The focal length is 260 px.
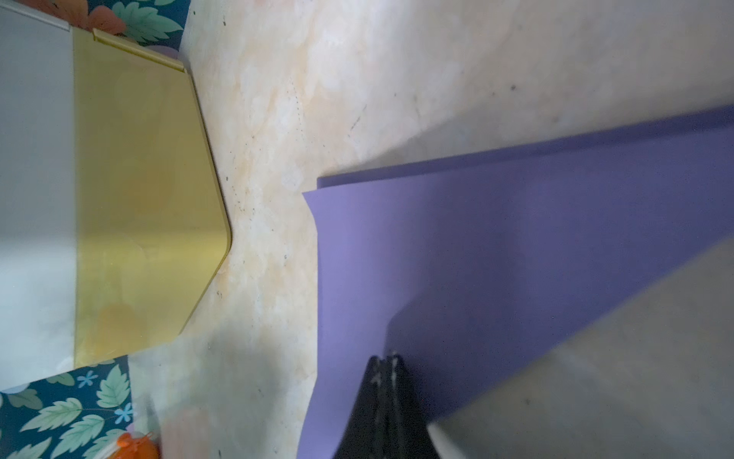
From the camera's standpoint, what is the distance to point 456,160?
83 millimetres

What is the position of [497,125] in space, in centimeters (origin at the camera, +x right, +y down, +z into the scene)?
(3.5, -2.7, 7.6)

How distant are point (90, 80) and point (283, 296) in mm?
207

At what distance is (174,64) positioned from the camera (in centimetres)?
24.6

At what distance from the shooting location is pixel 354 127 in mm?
113

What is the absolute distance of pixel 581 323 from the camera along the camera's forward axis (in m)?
0.06

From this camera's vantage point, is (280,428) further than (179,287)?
No

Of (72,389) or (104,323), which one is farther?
(72,389)

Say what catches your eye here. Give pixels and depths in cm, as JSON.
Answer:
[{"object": "paper", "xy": [515, 246], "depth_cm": 7.1}, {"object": "shiny yellow box", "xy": [150, 206], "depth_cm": 16.6}]

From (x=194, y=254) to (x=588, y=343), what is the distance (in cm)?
21.4

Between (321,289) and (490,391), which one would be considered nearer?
(490,391)

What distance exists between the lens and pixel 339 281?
116 millimetres

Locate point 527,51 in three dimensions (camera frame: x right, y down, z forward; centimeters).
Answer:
(4.1, -4.5, 7.1)

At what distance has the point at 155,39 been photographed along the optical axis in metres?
0.30

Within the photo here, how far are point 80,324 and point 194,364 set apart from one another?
106 millimetres

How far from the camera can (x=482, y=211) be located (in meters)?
0.08

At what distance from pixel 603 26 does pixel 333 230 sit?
4.14 inches

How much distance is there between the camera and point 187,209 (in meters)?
0.18
